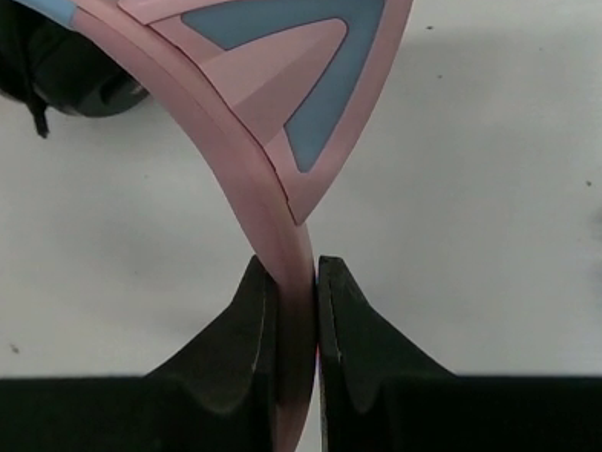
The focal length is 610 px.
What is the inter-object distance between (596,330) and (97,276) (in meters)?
0.302

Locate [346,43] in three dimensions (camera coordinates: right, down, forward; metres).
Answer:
(0.008, -0.034, 0.109)

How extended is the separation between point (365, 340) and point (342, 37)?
54 mm

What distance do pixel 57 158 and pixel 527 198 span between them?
298mm

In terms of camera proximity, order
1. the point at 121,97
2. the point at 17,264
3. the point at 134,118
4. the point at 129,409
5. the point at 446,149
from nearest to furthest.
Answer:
the point at 129,409 → the point at 446,149 → the point at 121,97 → the point at 134,118 → the point at 17,264

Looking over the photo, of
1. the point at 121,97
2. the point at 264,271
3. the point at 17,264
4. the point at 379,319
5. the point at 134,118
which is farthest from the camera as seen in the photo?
the point at 17,264

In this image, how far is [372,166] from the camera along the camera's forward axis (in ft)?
1.024

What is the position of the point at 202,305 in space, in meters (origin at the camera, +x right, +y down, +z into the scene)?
(-0.060, 0.048, 0.375)

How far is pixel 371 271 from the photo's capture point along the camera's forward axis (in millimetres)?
323

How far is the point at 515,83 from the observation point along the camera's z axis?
10.83 inches

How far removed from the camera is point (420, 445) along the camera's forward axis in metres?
0.041

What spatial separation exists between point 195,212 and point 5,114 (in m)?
0.167

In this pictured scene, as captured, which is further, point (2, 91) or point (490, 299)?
point (2, 91)

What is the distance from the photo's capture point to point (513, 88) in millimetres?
275

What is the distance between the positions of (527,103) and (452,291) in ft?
0.328

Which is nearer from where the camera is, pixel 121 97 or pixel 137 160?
pixel 121 97

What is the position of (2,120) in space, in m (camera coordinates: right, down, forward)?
(-0.209, -0.074, 0.418)

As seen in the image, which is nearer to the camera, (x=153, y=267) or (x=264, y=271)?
(x=264, y=271)

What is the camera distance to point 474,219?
295mm

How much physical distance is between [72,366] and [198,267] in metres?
0.137

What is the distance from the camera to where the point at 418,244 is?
1.016 feet

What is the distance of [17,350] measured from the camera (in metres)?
0.454

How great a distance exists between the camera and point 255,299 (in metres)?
0.114
